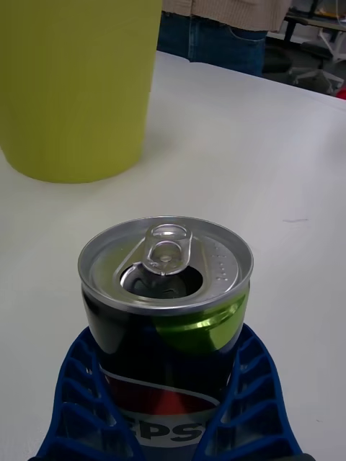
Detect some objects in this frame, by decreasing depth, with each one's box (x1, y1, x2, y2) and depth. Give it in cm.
- black office chair: [290, 42, 344, 94]; 308.4 cm
- yellow-green bucket: [0, 0, 161, 182]; 21.3 cm

